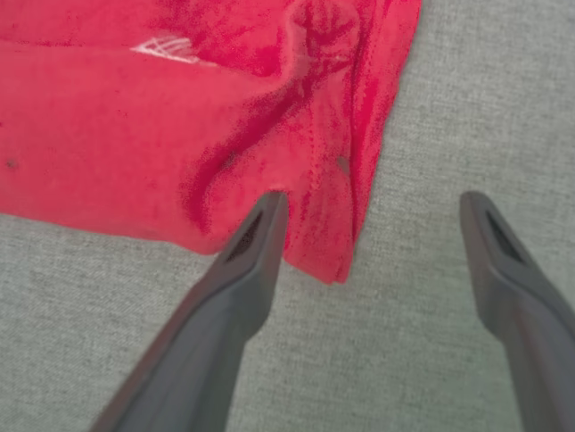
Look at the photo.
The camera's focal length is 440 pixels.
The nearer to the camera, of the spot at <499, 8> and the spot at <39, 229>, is the spot at <499, 8>.
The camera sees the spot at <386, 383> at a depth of 14.9 cm.
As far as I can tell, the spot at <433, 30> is 14.9 cm from the camera.
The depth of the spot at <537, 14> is 14.4 cm.
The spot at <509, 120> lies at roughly 14.3 cm from the camera.
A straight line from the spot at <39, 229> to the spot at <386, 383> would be 13.3 cm long.
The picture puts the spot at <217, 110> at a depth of 14.1 cm.
